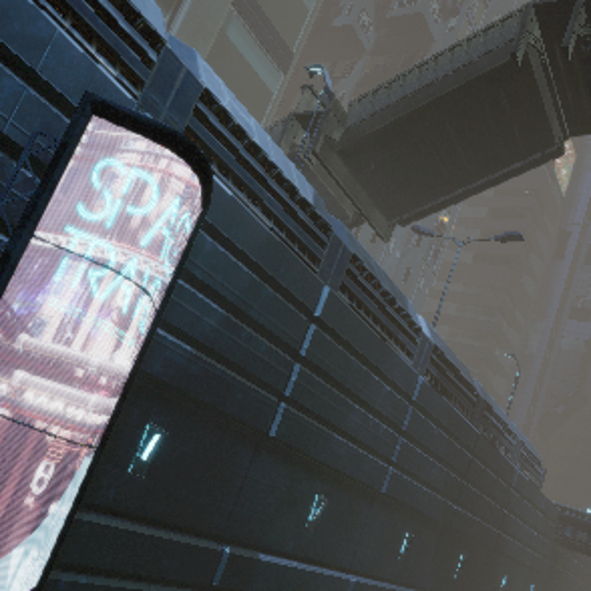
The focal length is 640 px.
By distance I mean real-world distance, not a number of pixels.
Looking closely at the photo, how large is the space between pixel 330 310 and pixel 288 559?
6033mm

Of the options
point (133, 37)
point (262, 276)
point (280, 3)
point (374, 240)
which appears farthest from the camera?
point (374, 240)

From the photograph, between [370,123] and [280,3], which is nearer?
[370,123]

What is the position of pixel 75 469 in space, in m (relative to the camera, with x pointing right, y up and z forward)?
(-3.46, -2.75, 9.80)

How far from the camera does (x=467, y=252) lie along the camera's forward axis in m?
72.8

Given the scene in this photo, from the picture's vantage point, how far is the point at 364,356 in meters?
16.1

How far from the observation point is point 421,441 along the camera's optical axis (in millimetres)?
19497

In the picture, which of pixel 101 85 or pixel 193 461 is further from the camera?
pixel 193 461

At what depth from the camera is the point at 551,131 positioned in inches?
811

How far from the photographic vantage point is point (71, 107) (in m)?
8.91

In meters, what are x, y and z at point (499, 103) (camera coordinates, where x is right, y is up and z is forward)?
(5.90, 5.51, 19.38)

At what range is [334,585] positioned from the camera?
53.8ft

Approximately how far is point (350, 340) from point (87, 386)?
7.28 m

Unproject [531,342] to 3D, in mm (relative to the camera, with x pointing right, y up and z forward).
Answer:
(26627, -5615, 73855)

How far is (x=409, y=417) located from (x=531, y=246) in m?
59.5

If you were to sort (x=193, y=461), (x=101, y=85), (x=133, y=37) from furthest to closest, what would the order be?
1. (x=193, y=461)
2. (x=133, y=37)
3. (x=101, y=85)

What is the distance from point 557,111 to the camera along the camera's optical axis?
2051 cm

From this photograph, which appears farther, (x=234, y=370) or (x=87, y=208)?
(x=234, y=370)

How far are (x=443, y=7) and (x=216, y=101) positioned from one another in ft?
145

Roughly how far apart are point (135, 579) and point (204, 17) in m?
30.6

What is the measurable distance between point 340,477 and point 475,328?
2148 inches

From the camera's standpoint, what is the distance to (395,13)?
49235 mm

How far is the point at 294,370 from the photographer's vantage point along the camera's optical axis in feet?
45.6
